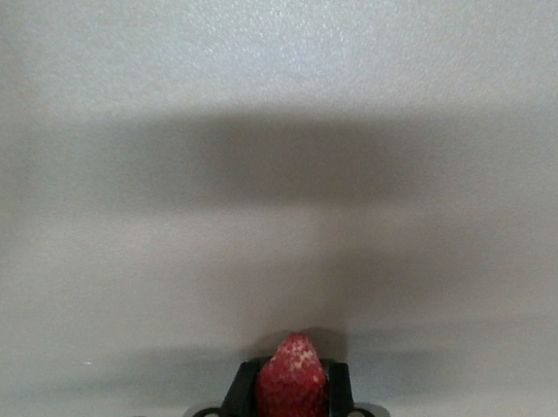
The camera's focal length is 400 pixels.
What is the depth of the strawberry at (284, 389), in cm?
13.7
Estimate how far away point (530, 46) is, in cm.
11.7
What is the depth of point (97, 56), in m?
0.115
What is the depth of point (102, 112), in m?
0.120
